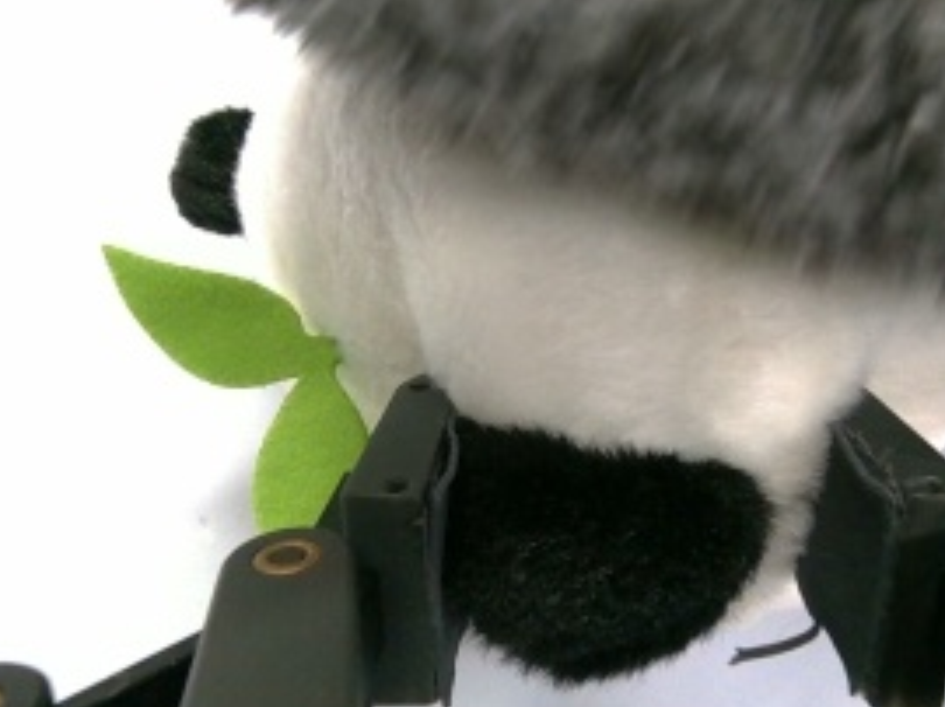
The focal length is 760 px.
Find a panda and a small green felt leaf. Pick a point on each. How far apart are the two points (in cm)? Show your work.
Panda: at (649, 362), depth ≈ 10.4 cm
Small green felt leaf: at (218, 320), depth ≈ 10.6 cm
Gap across the image ≈ 6.0 cm
Depth gap = 10.6 - 10.4 = 0.2 cm
Total distance = sqrt(gap across the image^2 + depth gap^2) = sqrt(6.0^2 + 0.2^2) = 6.0 cm
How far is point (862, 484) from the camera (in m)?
0.079
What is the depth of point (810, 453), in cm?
9.1
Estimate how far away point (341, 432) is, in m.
0.130
